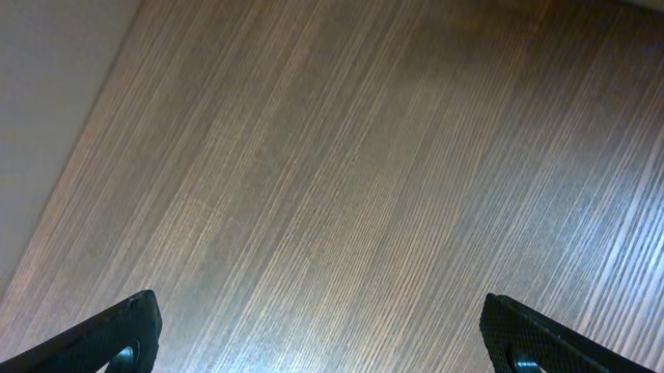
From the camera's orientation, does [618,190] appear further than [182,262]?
No

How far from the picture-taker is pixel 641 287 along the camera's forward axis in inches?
10.42

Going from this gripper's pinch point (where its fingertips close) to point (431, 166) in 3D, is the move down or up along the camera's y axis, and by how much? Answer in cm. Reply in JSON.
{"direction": "up", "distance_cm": 5.2}

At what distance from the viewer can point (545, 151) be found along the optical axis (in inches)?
11.32

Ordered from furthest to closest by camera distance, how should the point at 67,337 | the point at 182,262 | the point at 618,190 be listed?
1. the point at 182,262
2. the point at 618,190
3. the point at 67,337

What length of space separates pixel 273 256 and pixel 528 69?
0.287 metres

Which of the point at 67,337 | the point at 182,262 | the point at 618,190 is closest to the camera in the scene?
the point at 67,337

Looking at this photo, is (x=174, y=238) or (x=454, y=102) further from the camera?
(x=174, y=238)

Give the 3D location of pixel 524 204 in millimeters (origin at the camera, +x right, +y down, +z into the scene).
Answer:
(167, 16, 285)

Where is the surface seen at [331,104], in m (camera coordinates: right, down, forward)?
(0.003, -0.079, 0.324)

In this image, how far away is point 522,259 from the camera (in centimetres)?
28.1

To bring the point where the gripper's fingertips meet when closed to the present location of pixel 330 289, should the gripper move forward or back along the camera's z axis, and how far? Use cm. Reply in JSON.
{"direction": "forward", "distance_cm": 20.9}

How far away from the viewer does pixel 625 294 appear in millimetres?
266

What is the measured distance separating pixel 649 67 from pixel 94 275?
0.550 m

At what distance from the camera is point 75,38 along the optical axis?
31.9cm

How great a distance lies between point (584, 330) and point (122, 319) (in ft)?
1.077

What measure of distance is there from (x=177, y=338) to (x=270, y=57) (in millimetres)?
291

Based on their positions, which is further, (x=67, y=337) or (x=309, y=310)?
(x=309, y=310)

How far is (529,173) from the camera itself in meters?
0.288

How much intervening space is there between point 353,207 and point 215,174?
0.463 feet

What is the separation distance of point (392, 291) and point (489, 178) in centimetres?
13.0

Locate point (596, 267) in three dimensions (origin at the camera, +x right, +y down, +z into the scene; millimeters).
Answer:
(218, 67, 271)

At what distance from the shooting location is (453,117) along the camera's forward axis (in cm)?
30.3

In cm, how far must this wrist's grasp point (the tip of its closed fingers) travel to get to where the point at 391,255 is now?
21.3

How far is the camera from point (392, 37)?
32.1cm

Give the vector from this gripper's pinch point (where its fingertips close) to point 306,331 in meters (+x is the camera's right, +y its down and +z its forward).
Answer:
(-0.020, 0.096, 0.208)

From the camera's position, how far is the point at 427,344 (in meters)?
0.285
